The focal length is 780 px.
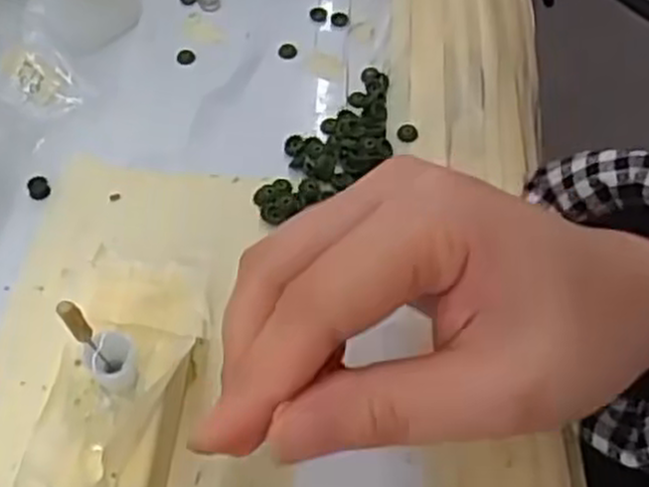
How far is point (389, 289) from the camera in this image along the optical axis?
0.619 feet

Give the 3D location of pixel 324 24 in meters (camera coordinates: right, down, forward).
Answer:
(0.000, -0.104, 0.361)

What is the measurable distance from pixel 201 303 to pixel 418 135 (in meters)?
0.129

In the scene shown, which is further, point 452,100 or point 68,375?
point 452,100

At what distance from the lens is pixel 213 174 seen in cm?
31.5

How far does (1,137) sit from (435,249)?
0.204 metres

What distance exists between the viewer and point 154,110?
0.335m

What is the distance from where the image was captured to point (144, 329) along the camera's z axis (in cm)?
23.9

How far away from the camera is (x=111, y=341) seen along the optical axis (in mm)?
222

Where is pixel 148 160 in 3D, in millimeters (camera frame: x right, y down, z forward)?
(-74, -35, 319)

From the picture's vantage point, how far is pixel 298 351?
0.187 m

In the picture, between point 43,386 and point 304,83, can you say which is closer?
point 43,386

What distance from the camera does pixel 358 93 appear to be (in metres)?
0.336

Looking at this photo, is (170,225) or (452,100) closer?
(170,225)

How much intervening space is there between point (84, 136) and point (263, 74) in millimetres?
86

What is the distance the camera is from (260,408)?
0.616 feet

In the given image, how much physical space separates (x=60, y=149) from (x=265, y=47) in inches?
4.22

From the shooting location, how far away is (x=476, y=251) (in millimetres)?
193

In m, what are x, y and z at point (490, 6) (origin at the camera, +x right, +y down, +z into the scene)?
(0.076, -0.110, 0.364)

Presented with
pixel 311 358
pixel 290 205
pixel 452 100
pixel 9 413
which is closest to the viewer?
pixel 311 358

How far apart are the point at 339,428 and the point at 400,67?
197 millimetres

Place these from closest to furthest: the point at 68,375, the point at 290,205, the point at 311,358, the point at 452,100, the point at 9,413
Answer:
the point at 311,358 < the point at 68,375 < the point at 9,413 < the point at 290,205 < the point at 452,100

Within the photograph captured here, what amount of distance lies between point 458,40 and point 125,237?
0.565ft
